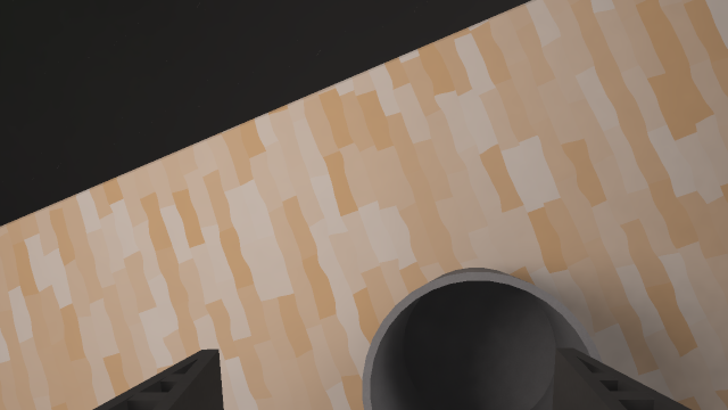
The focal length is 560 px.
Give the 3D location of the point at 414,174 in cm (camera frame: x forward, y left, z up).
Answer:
(31.1, -2.8, 1.7)

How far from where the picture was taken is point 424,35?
1129mm

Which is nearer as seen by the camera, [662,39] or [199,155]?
[662,39]

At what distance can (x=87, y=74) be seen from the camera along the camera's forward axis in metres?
1.27

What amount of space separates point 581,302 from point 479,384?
0.07 meters

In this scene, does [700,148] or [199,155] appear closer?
[700,148]

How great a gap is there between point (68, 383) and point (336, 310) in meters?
0.17

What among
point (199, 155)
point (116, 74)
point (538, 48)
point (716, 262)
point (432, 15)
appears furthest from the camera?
point (116, 74)

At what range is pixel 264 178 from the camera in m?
0.33

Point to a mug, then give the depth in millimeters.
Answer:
[471, 345], 293 millimeters

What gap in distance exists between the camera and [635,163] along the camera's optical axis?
29.0 centimetres

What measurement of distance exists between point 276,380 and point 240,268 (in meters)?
0.07

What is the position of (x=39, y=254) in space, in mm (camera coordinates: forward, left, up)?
(352, 206, -31)

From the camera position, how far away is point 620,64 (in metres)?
0.30

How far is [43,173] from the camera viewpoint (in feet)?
4.16

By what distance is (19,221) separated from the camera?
357 millimetres

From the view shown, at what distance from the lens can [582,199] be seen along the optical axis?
29.3 cm

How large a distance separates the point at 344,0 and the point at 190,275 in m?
0.96
